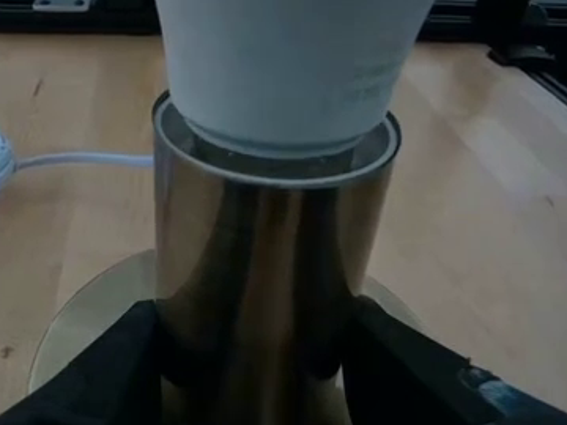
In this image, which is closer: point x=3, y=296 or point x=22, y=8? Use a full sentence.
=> Weighing point x=3, y=296 against point x=22, y=8 for camera distance, the nearer is point x=3, y=296.
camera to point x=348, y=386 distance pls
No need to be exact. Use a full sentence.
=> In this image, the depth of point x=348, y=386 is roughly 97 mm.
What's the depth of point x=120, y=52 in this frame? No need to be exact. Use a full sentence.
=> Point x=120, y=52 is at a depth of 428 mm.
